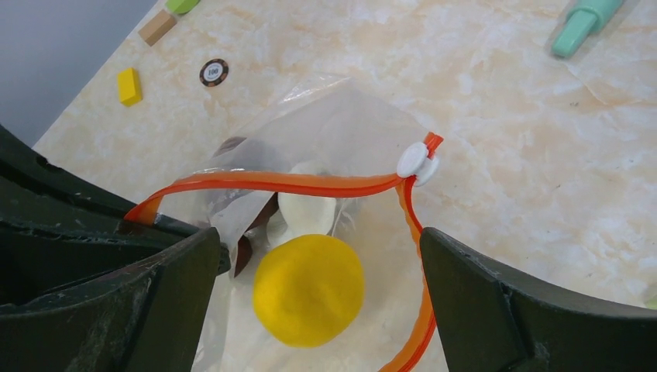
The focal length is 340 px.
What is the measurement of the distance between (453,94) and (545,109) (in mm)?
82

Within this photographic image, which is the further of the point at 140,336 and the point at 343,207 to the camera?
the point at 343,207

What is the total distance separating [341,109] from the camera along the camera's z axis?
0.36 meters

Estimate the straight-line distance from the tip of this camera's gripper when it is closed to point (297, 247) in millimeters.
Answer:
77

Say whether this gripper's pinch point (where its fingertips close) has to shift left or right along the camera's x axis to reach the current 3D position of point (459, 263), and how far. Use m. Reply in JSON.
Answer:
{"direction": "right", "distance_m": 0.046}

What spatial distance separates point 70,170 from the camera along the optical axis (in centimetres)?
43.5

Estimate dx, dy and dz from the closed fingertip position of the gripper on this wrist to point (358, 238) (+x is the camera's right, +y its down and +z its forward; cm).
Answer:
(3.2, 2.6, 16.5)

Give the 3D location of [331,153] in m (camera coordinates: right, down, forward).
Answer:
(0.003, -0.036, 0.347)

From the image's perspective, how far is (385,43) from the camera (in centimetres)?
37.2

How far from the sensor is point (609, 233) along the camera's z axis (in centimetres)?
26.4

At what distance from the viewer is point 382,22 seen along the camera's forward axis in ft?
1.25

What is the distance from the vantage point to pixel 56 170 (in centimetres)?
12.3

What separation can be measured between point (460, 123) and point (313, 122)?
5.90 inches

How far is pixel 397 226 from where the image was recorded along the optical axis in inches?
12.13

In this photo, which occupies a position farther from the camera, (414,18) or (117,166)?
(117,166)

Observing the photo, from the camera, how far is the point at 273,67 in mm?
402

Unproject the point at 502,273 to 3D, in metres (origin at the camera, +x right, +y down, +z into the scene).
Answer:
(0.048, 0.024, 0.093)

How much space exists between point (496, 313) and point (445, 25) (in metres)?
0.35

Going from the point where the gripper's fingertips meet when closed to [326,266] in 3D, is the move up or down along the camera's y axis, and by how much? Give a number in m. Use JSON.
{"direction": "down", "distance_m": 0.030}

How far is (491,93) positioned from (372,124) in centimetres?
11.9

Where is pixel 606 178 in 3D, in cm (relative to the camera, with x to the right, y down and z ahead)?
(23.2, -0.8, 27.7)

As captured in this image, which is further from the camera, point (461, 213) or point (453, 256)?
point (461, 213)

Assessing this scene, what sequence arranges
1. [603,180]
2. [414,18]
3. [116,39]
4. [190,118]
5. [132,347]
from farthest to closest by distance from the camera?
[116,39] > [190,118] > [414,18] > [603,180] > [132,347]

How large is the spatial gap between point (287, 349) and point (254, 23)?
38.6 cm

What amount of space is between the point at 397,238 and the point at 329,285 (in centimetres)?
11.4

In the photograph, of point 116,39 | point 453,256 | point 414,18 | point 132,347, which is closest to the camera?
point 132,347

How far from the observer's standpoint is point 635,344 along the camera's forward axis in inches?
1.93
